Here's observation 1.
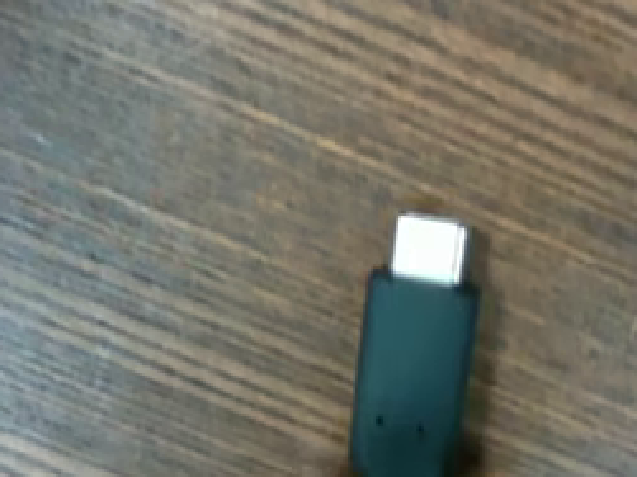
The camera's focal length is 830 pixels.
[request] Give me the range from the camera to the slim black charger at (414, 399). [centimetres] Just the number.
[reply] 9.2
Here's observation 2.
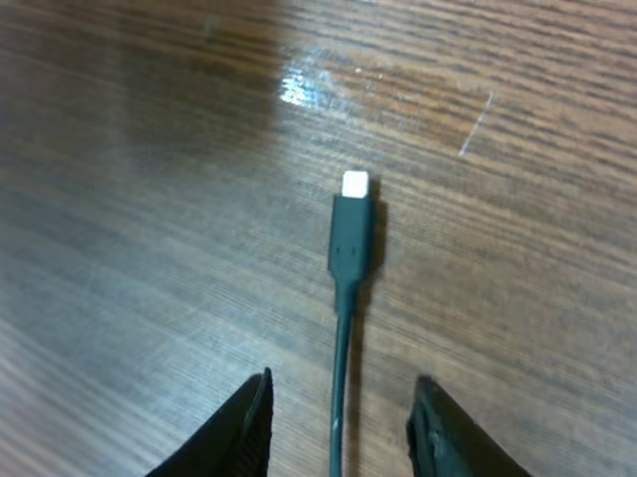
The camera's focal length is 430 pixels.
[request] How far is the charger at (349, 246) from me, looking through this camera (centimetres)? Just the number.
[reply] 12.1
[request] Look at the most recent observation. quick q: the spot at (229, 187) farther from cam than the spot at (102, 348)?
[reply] No.
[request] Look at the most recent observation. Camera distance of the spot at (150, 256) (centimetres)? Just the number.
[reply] 15.3
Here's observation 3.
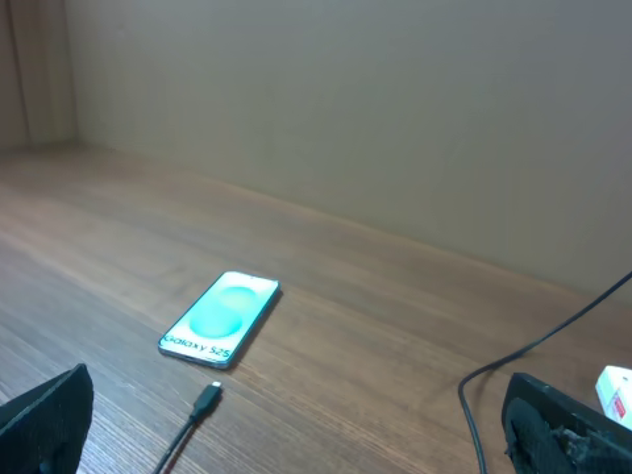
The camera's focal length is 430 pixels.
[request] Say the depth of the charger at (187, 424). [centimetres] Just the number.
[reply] 30.1
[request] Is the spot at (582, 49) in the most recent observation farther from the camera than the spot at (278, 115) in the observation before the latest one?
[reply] Yes.
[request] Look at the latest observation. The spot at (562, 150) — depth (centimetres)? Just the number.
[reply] 52.1
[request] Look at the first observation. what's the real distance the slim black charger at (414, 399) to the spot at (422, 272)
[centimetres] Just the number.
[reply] 1.4
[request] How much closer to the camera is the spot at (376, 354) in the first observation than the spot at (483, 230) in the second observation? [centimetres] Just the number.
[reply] 2.2
